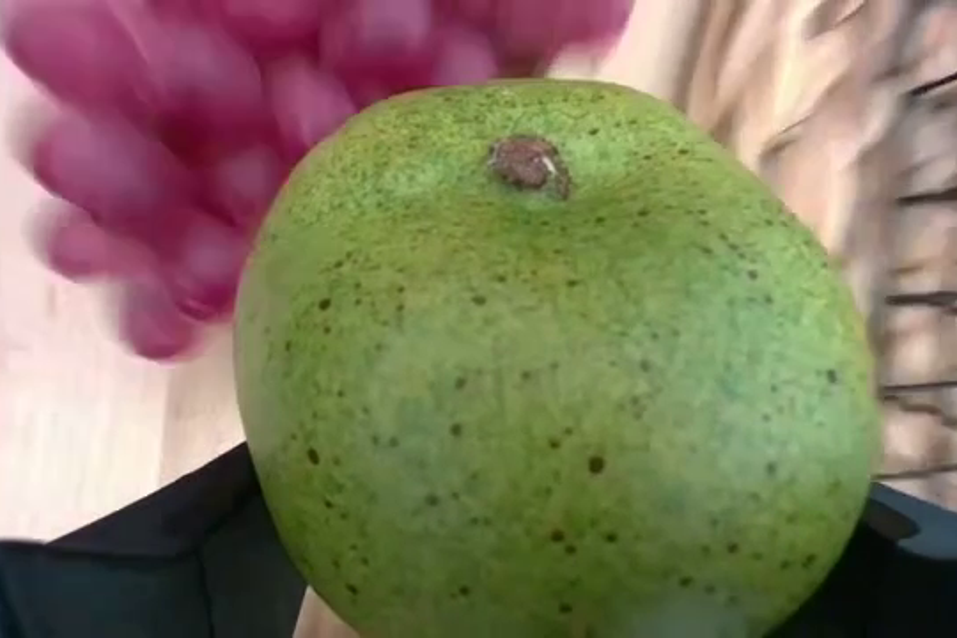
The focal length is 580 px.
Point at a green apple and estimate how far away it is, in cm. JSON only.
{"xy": [557, 357], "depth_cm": 5.3}
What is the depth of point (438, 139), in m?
0.07
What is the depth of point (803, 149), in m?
0.17
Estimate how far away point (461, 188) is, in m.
0.06
